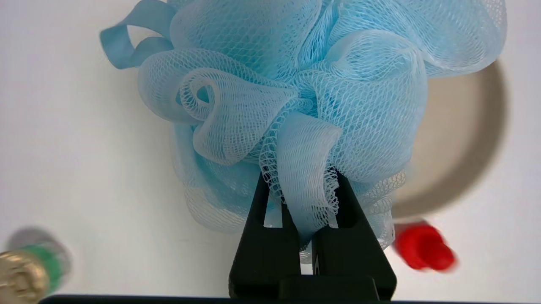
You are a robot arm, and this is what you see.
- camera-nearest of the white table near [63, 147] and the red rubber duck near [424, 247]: the red rubber duck
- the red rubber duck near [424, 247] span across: 4.5cm
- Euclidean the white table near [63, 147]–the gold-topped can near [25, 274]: 13.4cm
